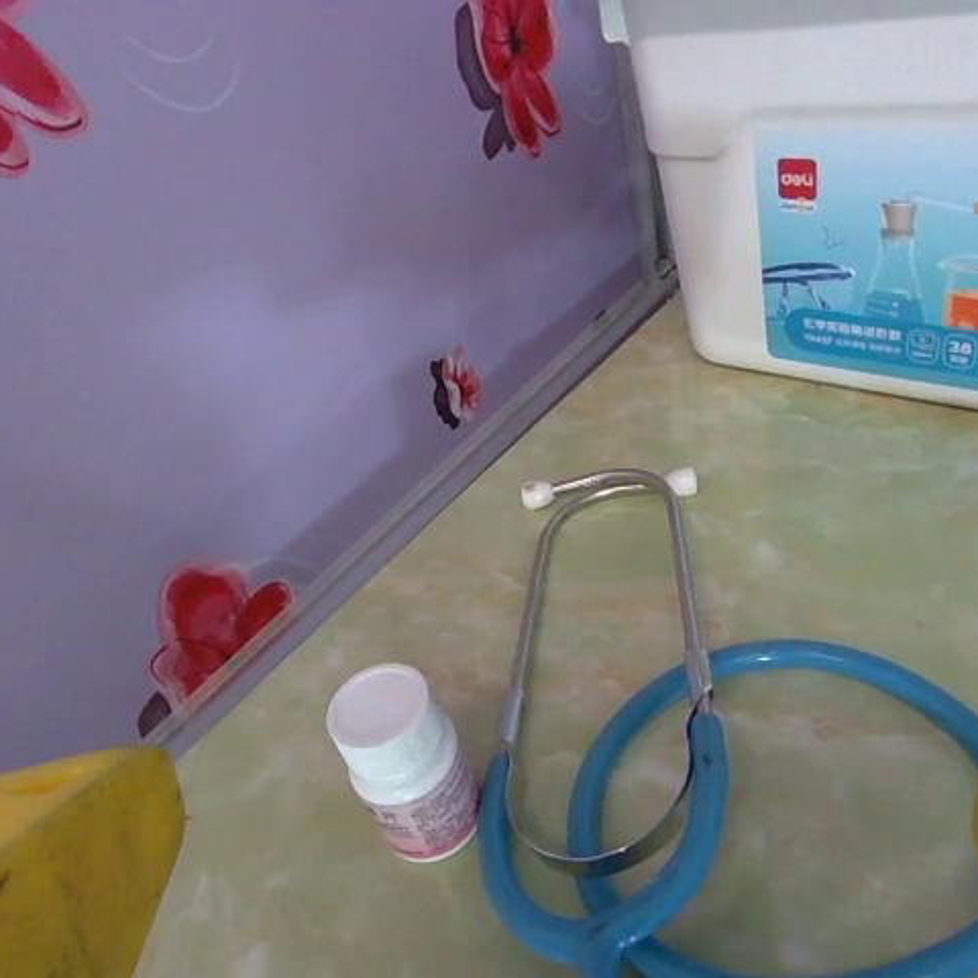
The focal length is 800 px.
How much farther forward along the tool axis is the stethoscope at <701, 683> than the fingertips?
9.6 cm ahead.
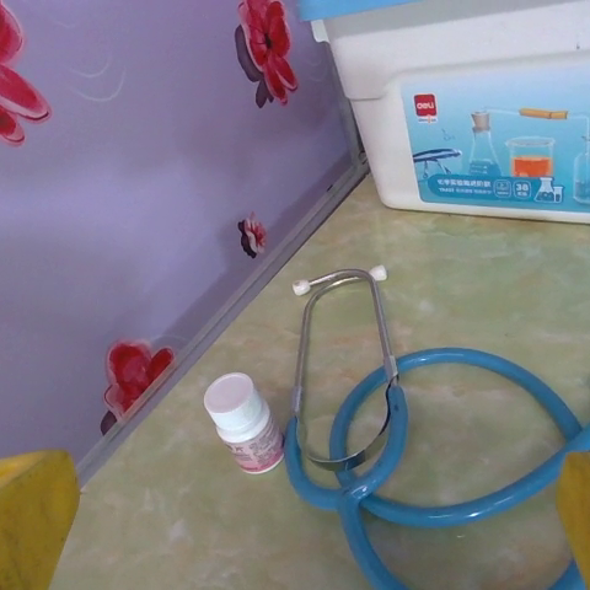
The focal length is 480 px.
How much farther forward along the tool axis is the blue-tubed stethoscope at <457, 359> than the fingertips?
15.2 cm ahead.
